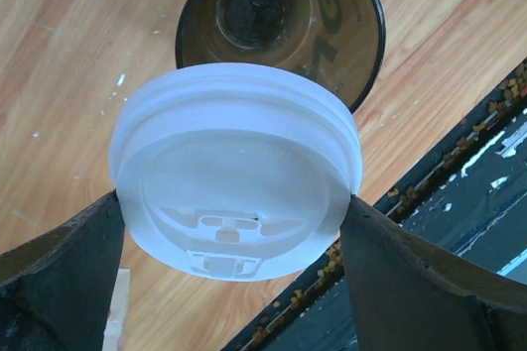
**fingers to the white lid how far
A. 14.9 cm B. 8.7 cm C. 3.0 cm D. 5.1 cm**
C

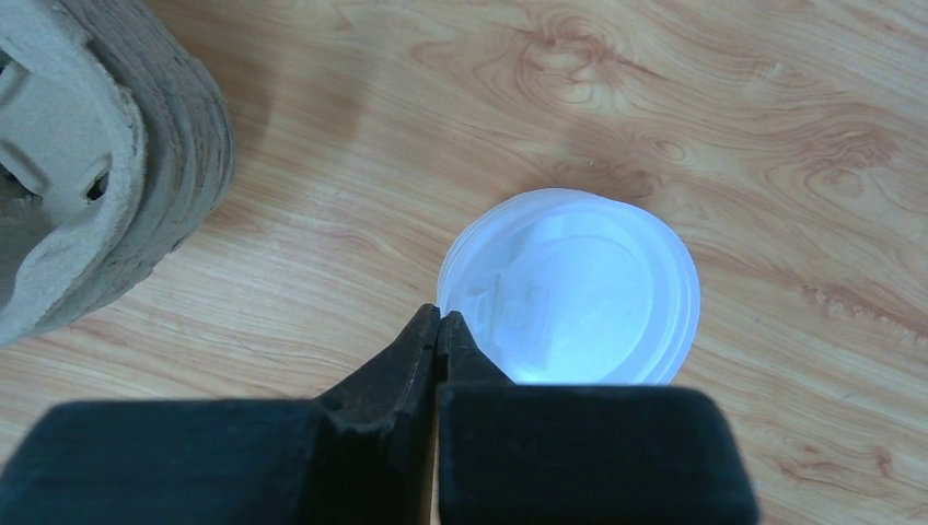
**fingers to the lid @ (568, 279) how far
A. 1.1 cm B. 1.9 cm C. 3.0 cm D. 4.9 cm**
D

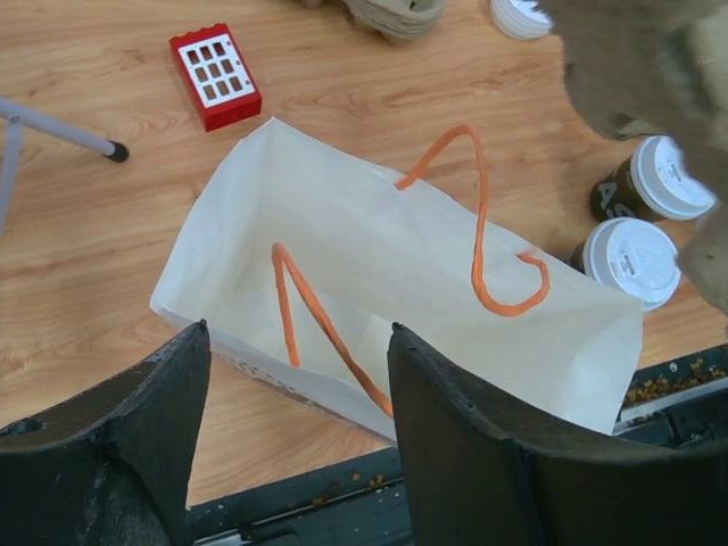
**fingers to the white lid @ (627, 250) how far
A. 25.8 cm B. 41.8 cm C. 15.9 cm**
B

